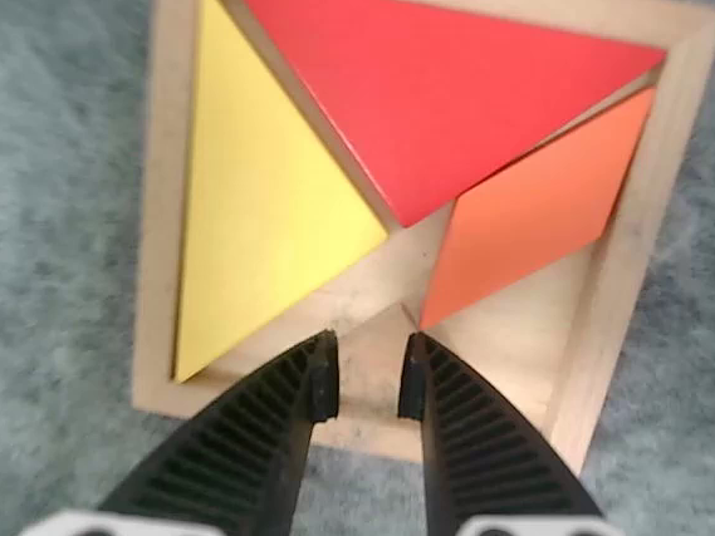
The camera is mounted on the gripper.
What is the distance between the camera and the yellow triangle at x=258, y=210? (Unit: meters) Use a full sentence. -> The yellow triangle at x=258, y=210 lies at roughly 0.14 m from the camera.
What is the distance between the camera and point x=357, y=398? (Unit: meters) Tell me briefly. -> Point x=357, y=398 lies at roughly 0.16 m from the camera.
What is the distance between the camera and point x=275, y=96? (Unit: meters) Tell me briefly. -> Point x=275, y=96 lies at roughly 0.13 m from the camera.
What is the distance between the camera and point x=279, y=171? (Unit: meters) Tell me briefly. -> Point x=279, y=171 lies at roughly 0.13 m from the camera.
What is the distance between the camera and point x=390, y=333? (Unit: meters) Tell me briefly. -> Point x=390, y=333 lies at roughly 0.15 m from the camera.
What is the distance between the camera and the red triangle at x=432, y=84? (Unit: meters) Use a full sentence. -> The red triangle at x=432, y=84 lies at roughly 0.13 m from the camera.
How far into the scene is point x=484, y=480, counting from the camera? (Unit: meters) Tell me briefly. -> The photo places point x=484, y=480 at a depth of 0.09 m.
